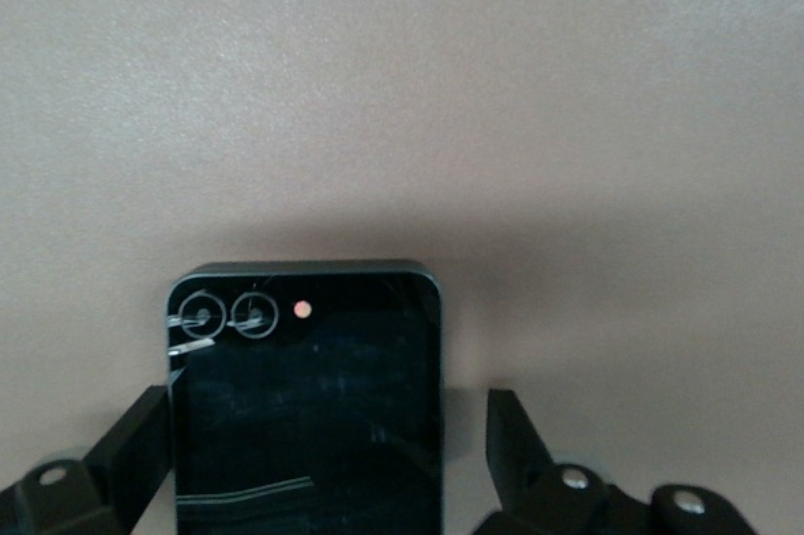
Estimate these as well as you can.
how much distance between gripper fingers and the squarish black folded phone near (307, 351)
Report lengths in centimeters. about 4.2 centimeters
